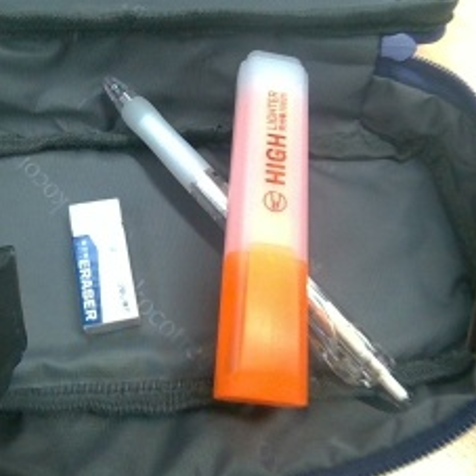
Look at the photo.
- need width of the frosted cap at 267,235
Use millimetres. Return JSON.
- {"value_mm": 24}
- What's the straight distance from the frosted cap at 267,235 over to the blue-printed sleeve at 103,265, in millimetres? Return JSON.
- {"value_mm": 53}
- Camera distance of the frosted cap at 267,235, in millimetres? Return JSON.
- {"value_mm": 132}
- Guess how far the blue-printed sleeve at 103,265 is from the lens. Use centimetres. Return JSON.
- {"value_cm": 14.6}
